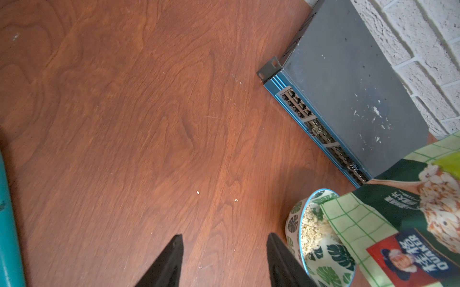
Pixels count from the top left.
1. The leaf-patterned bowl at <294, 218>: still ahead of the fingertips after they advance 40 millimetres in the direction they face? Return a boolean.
True
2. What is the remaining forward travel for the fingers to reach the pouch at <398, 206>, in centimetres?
7.0 centimetres
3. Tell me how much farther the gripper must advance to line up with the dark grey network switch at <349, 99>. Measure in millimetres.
240 millimetres
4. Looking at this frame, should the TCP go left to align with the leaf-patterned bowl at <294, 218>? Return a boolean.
False
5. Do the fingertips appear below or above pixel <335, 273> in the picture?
Above
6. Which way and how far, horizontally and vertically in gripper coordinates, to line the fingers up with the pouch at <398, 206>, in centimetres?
Right by 19.1 centimetres, down by 4.7 centimetres
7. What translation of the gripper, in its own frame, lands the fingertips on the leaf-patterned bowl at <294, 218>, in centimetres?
Right by 9.2 centimetres, down by 9.2 centimetres, forward by 9.4 centimetres
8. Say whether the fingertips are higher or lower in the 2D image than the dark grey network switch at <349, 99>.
Lower
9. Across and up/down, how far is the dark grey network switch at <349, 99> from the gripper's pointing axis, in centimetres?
Right by 22.6 centimetres, up by 2.8 centimetres
